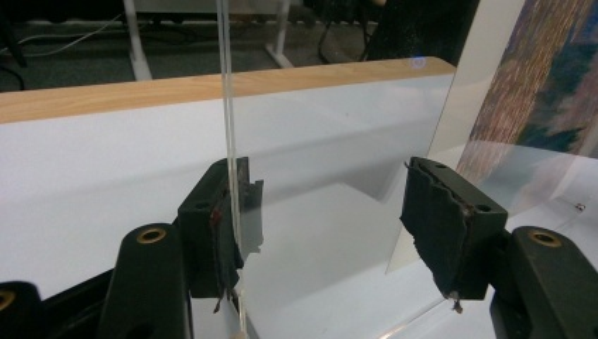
(1) What's the range from the camera to the spot at x=147, y=60 (centimeters)?
Solution: 158.4 centimetres.
(2) How far off is the spot at x=444, y=195 from whoever took this picture (centimeters)?
Solution: 7.8 centimetres.
(3) How far does the camera sit from the spot at x=43, y=238 (centimeters)?
Solution: 18.6 centimetres.
